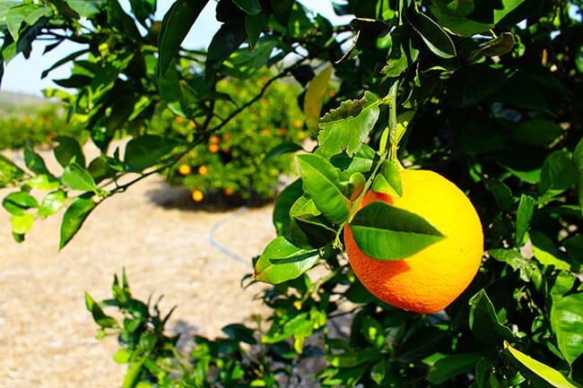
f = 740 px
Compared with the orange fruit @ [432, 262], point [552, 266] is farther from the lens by 149mm.
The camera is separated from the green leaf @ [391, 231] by 369mm.
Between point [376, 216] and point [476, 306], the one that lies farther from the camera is point [476, 306].
